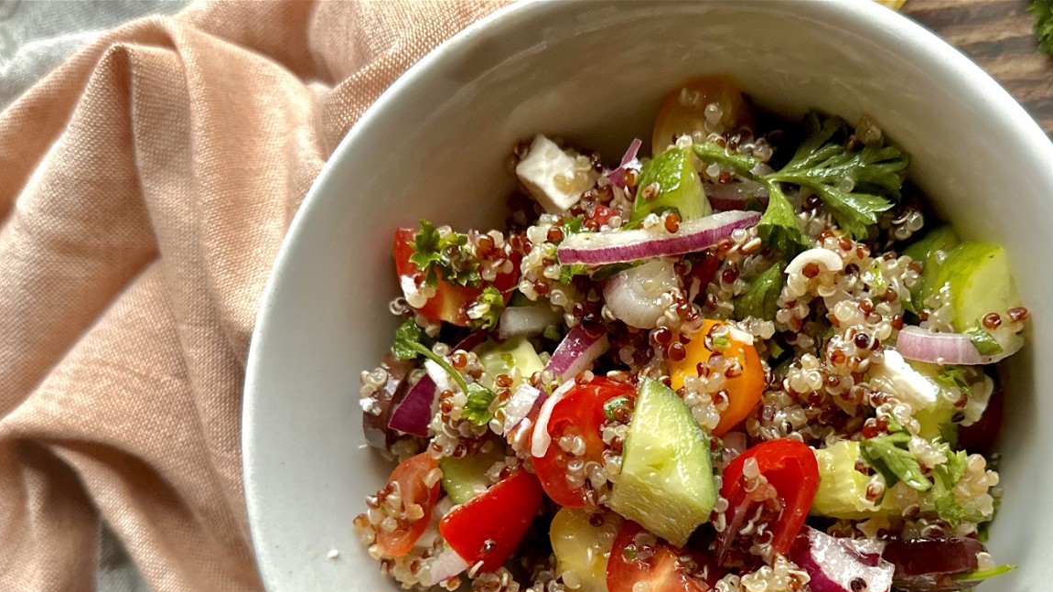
Along the viewing direction, how far away is the quinoa salad? No need to be exact.
Answer: 21 centimeters
Distance between the cherry tomato half located at (581, 425) and the point at (443, 396) please
No need to be exact.
Answer: 3 centimeters
depth from camera for the sliced red onion located at (651, 241)
No need to be exact.
Answer: 22 centimeters
At what distance from the camera does the diced cucumber located at (664, 467) appear? No need to be exact.
Answer: 21 centimeters
Is it the point at (485, 544) or the point at (157, 362) that's farther from the camera?
Answer: The point at (157, 362)
Tell me the distance between the camera and the cherry tomato half located at (581, 425). No need to be exact.
Answer: 21 centimeters
